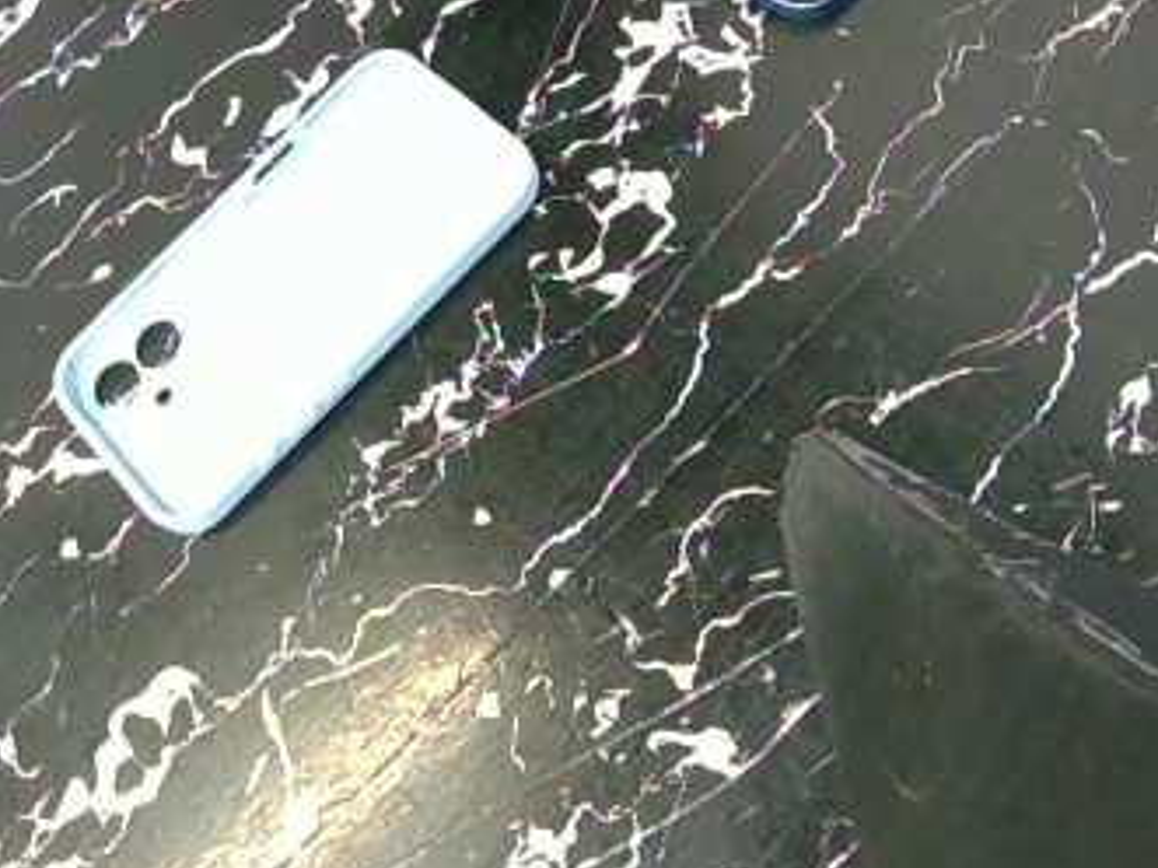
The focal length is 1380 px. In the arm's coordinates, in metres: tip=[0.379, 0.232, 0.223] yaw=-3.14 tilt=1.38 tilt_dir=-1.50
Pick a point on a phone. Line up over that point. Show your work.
Phone: pixel (218, 358)
Where the gripper would land: (671, 766)
Error right in the image ≈ -0.122 m
Error up in the image ≈ 0.121 m
Image right, in the arm's axes = (cos(yaw), sin(yaw)) = (cos(-3.14), sin(-3.14)) = (-1.000, -0.002)
Image up, in the arm's axes = (-sin(yaw), cos(yaw)) = (0.002, -1.000)
Move = error right · image right + error up · image up = -0.122 · (-1.000, -0.002) + 0.121 · (0.002, -1.000) = (0.122, -0.121) m
Goal = tip + move = (0.379, 0.232) + (0.122, -0.121) = (0.501, 0.111) m
Length of the move = √(0.122² + (-0.121)²) = 0.172 m
Lined up already (within 0.02 m)? 0.172 ≥ 0.02, so no
